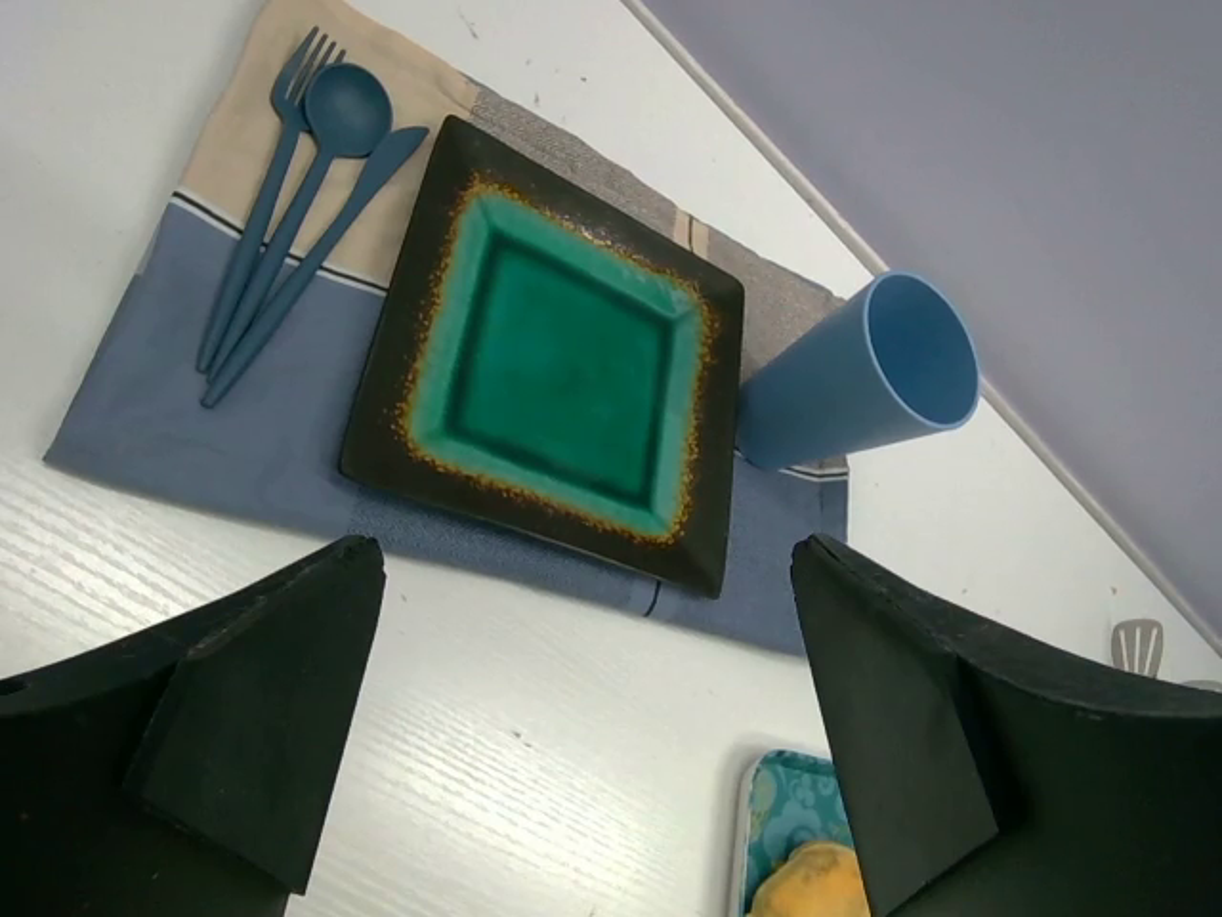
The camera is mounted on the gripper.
Seen from the camera, in which direction would pushing the blue cup sideways first bring it nearer to the cutlery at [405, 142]: right or left?
Answer: Left.
Should the operator aim the camera further left or right to push the cutlery out of the frame sooner?
Answer: Right.
If this picture were rotated 90 degrees counterclockwise, which of the blue cup or the cutlery would be further left?
Answer: The cutlery.
